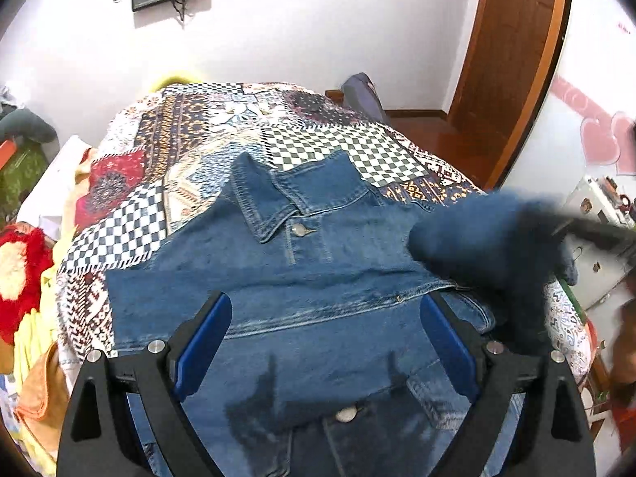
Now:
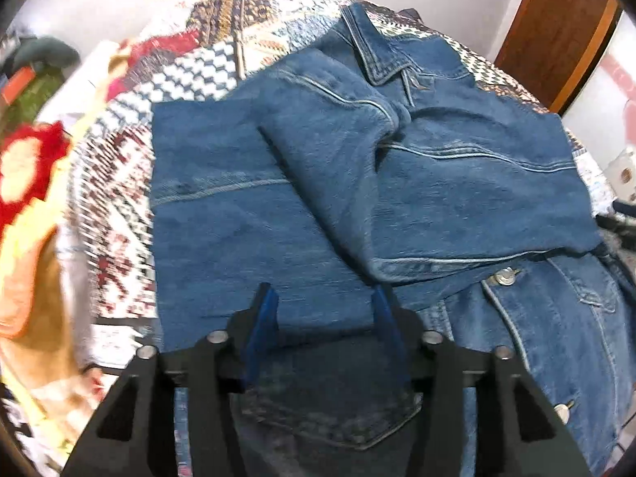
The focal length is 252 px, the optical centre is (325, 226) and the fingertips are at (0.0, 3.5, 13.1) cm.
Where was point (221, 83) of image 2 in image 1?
[155, 233]
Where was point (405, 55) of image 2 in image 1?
[296, 195]
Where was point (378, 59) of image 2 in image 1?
[261, 218]
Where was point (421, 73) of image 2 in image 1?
[309, 214]
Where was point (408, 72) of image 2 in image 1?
[292, 221]
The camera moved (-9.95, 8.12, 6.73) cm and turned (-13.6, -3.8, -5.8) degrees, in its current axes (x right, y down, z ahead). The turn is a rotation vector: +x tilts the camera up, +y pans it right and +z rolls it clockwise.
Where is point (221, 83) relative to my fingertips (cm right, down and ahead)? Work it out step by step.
Same point in image 1: (155, 233)
Lens distortion: too large to triangulate
Depth by eye ~ 23.9 cm
Right of the camera ~ -12.1 cm
Down from the camera ~ -16.6 cm
Offset = (right, down, depth) - fingertips = (-12.1, -16.6, 23.9) - (0.0, 3.5, 13.1) = (-12.1, -20.1, 10.8) cm
Between the fingers? no
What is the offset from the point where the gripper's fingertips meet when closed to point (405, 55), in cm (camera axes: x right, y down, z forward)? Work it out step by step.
Same point in image 1: (296, 195)
Lens distortion: too large to triangulate
Depth by eye ~ 22.9 cm
Right of the camera ~ 9.1 cm
Down from the camera ~ -19.6 cm
Offset = (right, down, depth) - fingertips = (9.1, -19.6, 22.9) - (0.0, 3.5, 13.1) = (9.1, -23.1, 9.8) cm
Between the fingers? no
